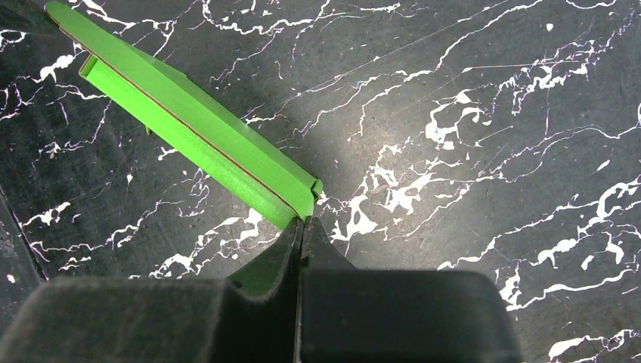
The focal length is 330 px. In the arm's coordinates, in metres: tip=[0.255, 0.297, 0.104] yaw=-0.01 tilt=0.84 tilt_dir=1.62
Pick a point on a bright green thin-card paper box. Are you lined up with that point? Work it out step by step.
Bright green thin-card paper box: pixel (147, 87)
Where the gripper would land if lowered straight down: (316, 205)
Error right in the picture ≈ -0.070 m
Error up in the picture ≈ 0.062 m
Picture right, in the arm's axes = (cos(yaw), sin(yaw)) = (cos(-0.01), sin(-0.01)) = (1.000, -0.010)
Picture up, in the arm's axes = (-sin(yaw), cos(yaw)) = (0.010, 1.000)
Move = error right * picture right + error up * picture up = -0.070 * (1.000, -0.010) + 0.062 * (0.010, 1.000) = (-0.069, 0.063) m
Goal = tip + move = (0.255, 0.297) + (-0.069, 0.063) = (0.186, 0.360) m
Distance to move = sqrt((-0.069)^2 + 0.063^2) = 0.093 m
Lined up (within 0.02 m)? 0.093 >= 0.02, so no
